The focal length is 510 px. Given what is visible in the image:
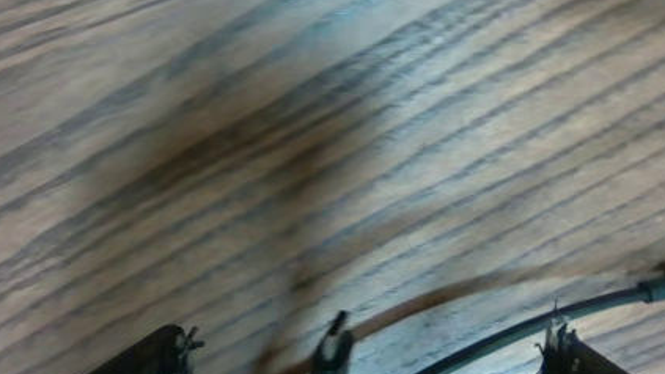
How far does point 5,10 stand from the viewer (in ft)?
0.42

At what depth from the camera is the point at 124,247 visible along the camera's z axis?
0.14m

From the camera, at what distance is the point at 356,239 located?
0.464ft

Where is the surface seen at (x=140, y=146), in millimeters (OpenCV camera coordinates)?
(-49, -10, 135)

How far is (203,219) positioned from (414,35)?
0.242 ft

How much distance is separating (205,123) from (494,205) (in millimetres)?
81

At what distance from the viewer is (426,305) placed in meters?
0.15

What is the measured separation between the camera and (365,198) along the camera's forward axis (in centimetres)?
13.9

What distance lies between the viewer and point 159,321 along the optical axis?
0.470ft

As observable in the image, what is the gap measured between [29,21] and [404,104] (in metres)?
0.09

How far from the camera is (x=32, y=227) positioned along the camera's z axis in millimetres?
137

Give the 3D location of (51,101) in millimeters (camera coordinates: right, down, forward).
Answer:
(-69, -21, 132)

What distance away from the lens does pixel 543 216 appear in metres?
0.14

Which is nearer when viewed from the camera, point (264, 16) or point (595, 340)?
point (264, 16)

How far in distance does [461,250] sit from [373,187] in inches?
1.24

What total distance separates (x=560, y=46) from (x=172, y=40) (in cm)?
10.2

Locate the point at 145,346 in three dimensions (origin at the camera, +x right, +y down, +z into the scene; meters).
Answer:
(-0.031, 0.026, 0.087)

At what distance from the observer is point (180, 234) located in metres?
0.14
